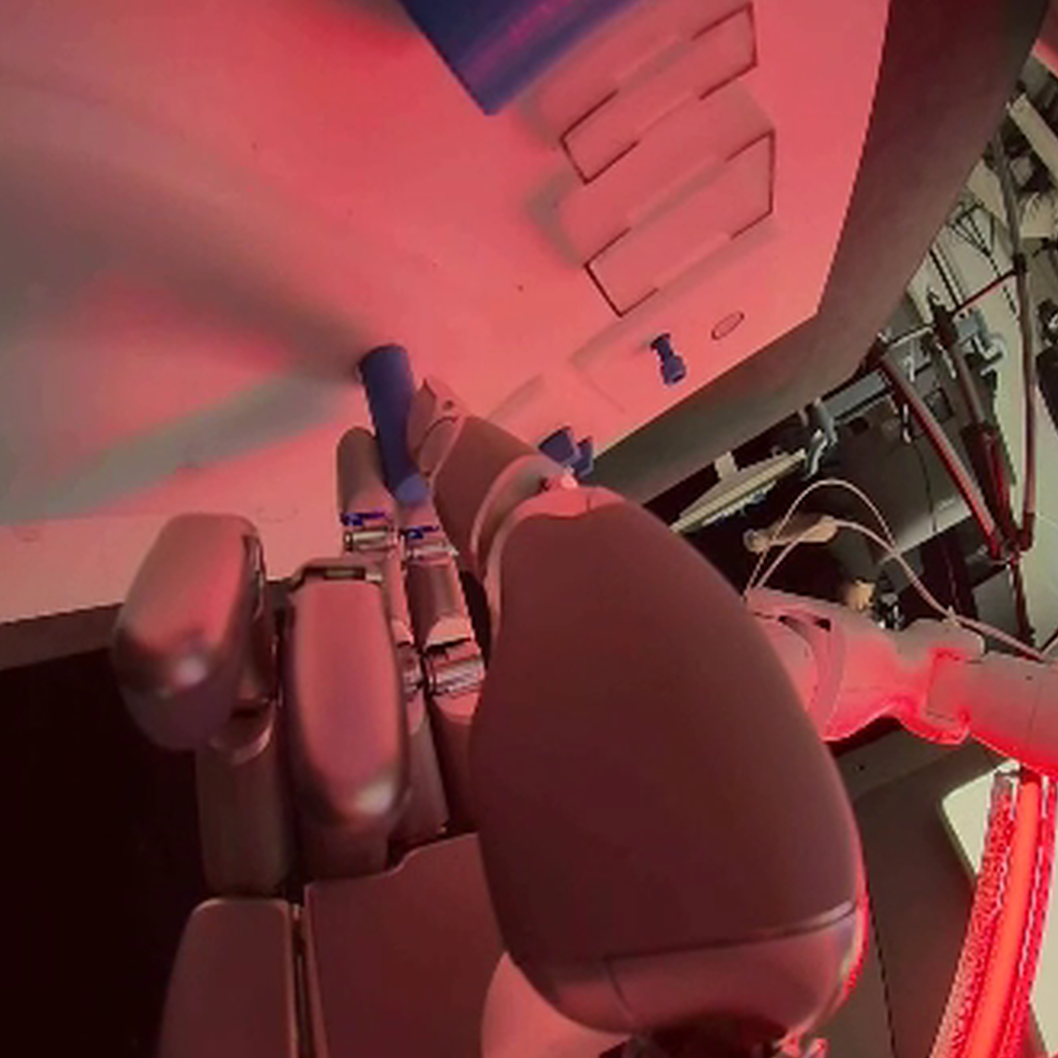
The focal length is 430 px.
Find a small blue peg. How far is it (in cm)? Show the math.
Location: (389, 392)
Opposite edges: (379, 347), (416, 503)
Apparent span = √((416 - 379)² + (503 - 347)²) = 160 px
Real span ≈ 4.5 cm
Distance = focal length · real span / apparent span = 430 · 4.5 / 160 = 12.1 cm
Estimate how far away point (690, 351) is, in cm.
23.4
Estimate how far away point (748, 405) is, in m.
0.445
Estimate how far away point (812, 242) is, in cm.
17.6
